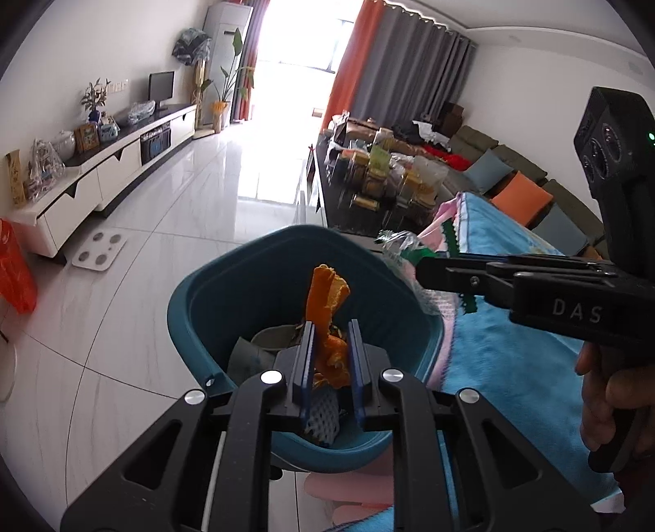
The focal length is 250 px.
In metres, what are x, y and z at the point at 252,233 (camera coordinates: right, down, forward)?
(-0.414, -0.162, 1.293)

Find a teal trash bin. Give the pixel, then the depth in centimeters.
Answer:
(193, 303), 15.5 centimeters

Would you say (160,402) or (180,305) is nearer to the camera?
(180,305)

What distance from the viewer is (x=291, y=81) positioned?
2.817 metres

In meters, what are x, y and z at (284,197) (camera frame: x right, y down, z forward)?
(-0.315, -0.458, 1.676)

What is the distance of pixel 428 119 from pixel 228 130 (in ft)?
8.799

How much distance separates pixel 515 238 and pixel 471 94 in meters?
3.644

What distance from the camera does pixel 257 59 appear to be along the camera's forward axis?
235.8 centimetres

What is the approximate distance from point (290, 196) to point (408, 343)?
161.4 cm

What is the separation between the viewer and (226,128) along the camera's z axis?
2.654 meters

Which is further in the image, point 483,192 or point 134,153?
point 483,192

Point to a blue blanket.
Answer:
(512, 327)

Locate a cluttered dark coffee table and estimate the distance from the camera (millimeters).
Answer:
(381,180), 957 millimeters

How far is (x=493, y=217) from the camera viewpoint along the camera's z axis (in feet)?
1.091

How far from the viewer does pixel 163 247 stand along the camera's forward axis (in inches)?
40.18

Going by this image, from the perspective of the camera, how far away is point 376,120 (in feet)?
10.171

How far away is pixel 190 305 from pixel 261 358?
0.418 feet

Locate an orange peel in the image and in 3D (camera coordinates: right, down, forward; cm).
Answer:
(326,295), at (-0.2, 1.6, 12.8)

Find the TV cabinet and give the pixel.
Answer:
[102,172]

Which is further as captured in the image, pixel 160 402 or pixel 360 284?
pixel 160 402

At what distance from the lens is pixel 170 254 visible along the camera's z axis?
3.300 feet

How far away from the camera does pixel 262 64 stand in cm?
257.8

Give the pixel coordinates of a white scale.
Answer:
(99, 250)
